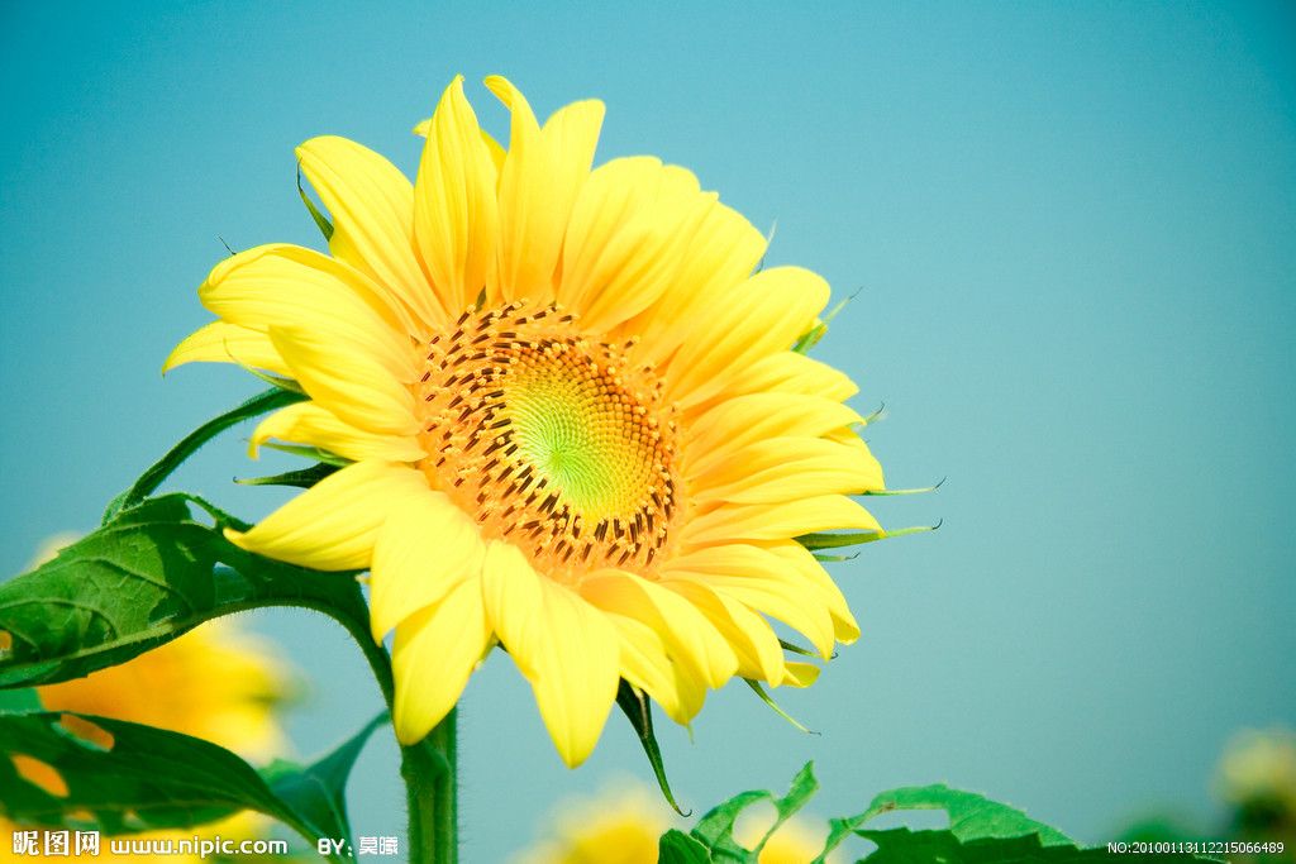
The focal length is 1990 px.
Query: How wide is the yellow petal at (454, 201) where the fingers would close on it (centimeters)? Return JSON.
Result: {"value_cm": 2.0}
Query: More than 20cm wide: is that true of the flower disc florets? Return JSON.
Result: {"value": false}
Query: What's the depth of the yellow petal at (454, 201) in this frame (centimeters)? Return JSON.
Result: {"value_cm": 48.0}
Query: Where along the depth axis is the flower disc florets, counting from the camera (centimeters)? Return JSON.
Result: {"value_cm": 52.6}
